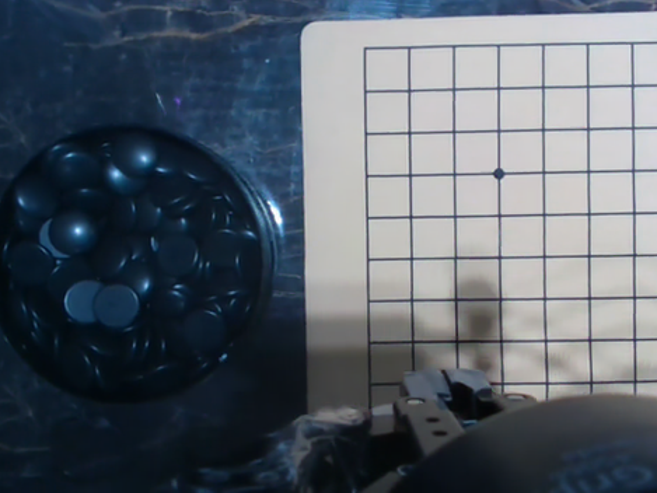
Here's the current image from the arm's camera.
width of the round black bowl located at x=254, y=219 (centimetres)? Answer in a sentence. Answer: The true width of the round black bowl located at x=254, y=219 is 12.5 cm.
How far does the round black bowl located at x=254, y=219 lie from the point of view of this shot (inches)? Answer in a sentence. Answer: From where the picture was taken, the round black bowl located at x=254, y=219 is about 11.7 in away.
